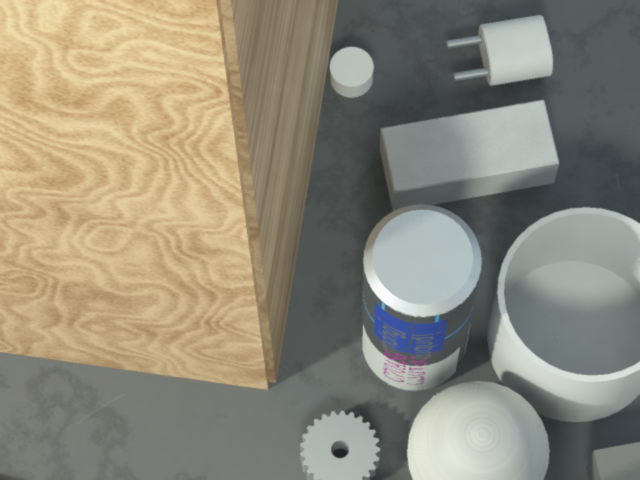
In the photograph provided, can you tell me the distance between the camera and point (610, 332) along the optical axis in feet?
3.483

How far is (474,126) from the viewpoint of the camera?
3.518ft

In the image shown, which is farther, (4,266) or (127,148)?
(4,266)

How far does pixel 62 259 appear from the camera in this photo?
904 millimetres

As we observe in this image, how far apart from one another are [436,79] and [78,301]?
257 millimetres

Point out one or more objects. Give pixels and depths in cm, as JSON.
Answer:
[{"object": "ball", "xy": [478, 436], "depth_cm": 97.8}, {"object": "can", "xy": [418, 295], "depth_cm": 93.3}]

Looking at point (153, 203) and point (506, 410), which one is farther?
point (506, 410)

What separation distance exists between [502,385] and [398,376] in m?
0.059

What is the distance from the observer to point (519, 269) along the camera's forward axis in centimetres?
105.0

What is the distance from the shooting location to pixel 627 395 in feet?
3.366

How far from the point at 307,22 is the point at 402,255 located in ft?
0.373

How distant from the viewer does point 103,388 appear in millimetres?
1059

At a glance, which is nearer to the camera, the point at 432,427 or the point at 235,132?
the point at 235,132

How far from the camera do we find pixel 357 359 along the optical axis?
1063 millimetres

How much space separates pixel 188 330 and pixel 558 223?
0.615 feet

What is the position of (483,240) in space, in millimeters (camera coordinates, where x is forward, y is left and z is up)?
(1083, -84, 0)

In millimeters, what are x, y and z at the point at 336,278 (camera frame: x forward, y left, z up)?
(1077, -8, -20)

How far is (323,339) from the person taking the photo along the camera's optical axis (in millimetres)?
1066
